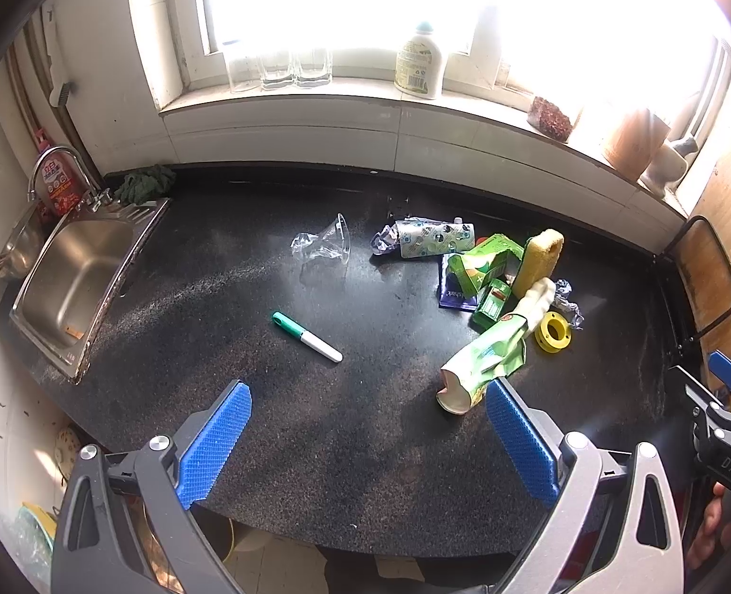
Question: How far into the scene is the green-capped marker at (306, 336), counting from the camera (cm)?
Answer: 33.0cm.

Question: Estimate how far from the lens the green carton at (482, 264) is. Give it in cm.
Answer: 34.3cm.

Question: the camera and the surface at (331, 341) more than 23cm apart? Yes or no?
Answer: Yes.

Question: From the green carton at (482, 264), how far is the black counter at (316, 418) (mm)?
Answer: 268mm.

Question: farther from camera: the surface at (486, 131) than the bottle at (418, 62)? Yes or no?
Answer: Yes.

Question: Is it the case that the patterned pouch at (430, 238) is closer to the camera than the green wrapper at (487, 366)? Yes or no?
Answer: No.

